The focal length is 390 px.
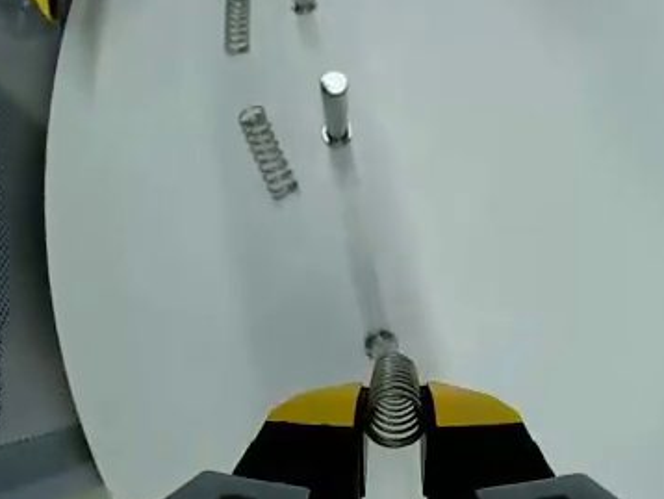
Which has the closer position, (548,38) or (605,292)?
(605,292)

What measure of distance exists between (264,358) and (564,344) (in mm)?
165

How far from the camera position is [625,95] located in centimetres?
20.4

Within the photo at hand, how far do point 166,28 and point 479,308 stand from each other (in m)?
0.270

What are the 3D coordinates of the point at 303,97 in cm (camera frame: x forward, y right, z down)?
(21.3, -1.8, -8.6)

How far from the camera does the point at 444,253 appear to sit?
0.199m

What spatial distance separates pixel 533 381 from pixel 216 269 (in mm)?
183

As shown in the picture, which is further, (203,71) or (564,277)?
(203,71)

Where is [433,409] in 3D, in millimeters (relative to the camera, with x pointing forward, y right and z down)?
(92, 25, 41)

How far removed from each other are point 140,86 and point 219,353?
174 millimetres

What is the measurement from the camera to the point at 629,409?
18.1 cm

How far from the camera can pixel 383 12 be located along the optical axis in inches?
8.58

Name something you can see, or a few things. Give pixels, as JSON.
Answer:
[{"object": "small coiled wire spring", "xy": [394, 401]}]

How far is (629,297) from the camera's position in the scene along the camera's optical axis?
0.189m

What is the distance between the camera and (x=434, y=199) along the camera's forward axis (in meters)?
0.202

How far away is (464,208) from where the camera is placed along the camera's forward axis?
0.201 m

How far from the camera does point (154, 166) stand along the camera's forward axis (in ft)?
0.701

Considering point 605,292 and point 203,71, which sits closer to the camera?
point 605,292
